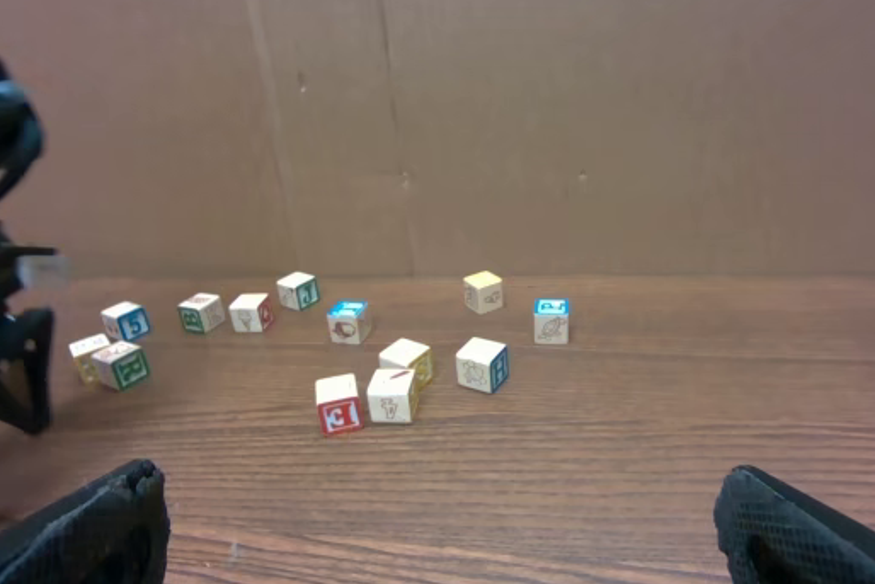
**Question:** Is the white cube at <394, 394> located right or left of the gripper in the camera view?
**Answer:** left

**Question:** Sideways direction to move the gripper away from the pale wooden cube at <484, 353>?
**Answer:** left

